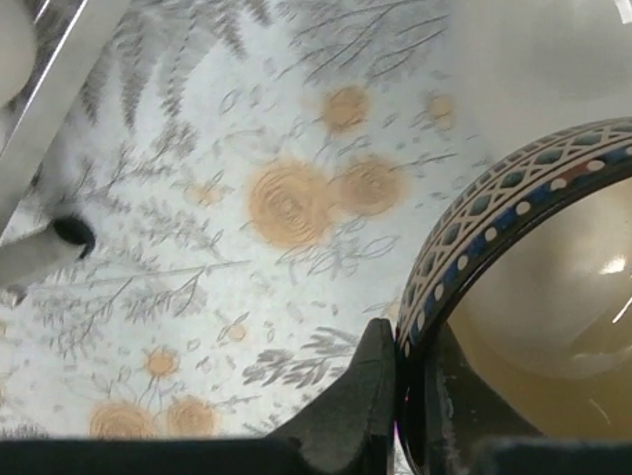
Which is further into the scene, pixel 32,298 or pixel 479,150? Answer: pixel 32,298
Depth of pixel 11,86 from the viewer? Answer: 24.6 cm
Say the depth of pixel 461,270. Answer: 10.4 cm
